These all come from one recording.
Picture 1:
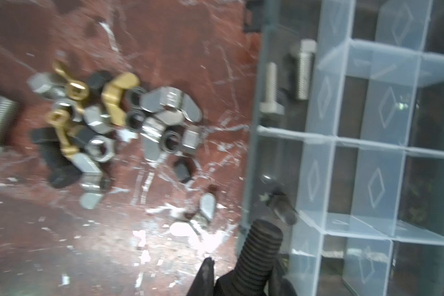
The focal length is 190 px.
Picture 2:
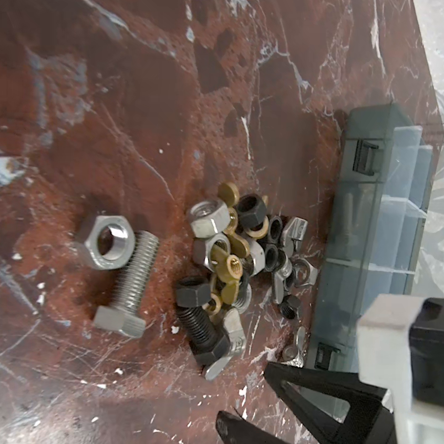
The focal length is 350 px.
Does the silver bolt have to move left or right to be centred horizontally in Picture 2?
right

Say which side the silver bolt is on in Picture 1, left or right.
right

